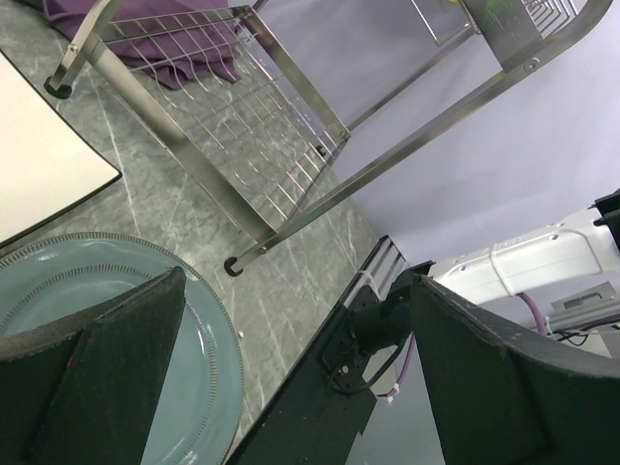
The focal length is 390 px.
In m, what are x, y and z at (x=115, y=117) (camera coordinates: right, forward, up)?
(-0.217, 0.435, 0.128)

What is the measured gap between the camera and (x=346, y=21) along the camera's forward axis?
678mm

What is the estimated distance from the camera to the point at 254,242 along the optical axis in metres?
0.511

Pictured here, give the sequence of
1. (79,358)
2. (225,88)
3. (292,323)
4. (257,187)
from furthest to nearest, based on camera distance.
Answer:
(225,88) > (257,187) > (292,323) > (79,358)

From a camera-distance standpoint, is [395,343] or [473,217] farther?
[473,217]

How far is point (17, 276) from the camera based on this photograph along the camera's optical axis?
0.267 m

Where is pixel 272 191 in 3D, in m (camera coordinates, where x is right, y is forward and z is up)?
(-0.057, 0.589, 0.061)

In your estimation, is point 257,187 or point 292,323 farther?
point 257,187

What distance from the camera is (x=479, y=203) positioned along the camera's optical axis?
0.715 metres

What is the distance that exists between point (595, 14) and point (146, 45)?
0.457 m

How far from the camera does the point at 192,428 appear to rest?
0.315 meters

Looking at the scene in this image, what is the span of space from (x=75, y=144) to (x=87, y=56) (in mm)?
83

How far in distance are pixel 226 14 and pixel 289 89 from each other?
161 mm

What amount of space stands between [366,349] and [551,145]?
17.80 inches

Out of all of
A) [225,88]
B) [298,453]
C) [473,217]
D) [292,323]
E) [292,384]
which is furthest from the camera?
[473,217]

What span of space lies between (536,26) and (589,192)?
501 millimetres

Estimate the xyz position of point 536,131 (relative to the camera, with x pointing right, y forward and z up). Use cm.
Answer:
(37.4, 63.5, 16.6)

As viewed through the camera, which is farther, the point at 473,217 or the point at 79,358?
the point at 473,217

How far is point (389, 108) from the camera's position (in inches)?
27.84

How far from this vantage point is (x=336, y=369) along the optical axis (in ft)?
1.636

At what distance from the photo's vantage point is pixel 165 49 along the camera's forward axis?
19.86 inches

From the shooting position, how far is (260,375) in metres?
0.421

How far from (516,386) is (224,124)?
1.849 ft
